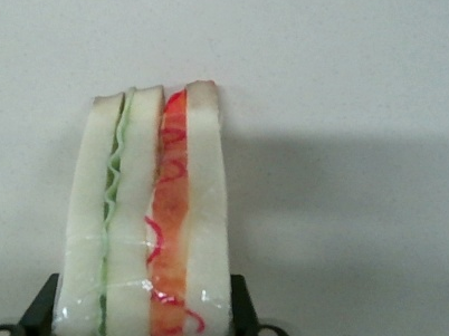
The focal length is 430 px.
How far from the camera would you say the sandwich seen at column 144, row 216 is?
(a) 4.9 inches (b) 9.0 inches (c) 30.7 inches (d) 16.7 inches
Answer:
a
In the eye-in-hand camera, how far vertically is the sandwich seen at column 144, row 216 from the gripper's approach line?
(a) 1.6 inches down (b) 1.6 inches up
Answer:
b
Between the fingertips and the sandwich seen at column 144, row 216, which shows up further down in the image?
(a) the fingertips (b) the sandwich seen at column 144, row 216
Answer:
a
